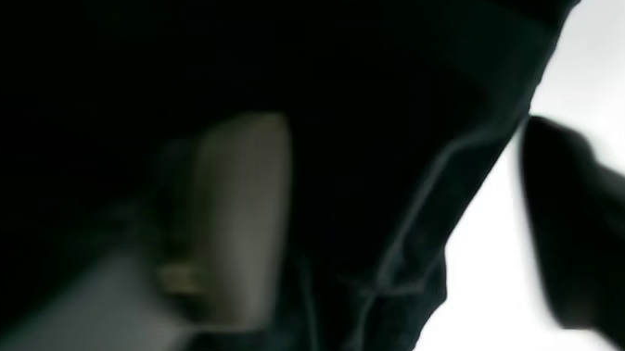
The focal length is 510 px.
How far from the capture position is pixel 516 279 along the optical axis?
0.703 ft

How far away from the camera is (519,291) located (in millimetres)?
216

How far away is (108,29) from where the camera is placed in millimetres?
149

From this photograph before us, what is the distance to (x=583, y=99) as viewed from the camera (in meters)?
0.19

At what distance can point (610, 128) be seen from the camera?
7.67 inches

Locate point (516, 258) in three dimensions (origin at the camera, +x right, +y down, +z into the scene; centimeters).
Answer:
(8.9, 3.7, 21.0)

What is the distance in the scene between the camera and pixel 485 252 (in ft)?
0.68

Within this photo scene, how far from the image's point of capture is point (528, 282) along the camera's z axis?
0.708 feet

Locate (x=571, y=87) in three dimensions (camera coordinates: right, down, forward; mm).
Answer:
(103, -35, 189)

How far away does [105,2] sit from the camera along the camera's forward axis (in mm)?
146

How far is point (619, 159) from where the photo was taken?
0.20 meters
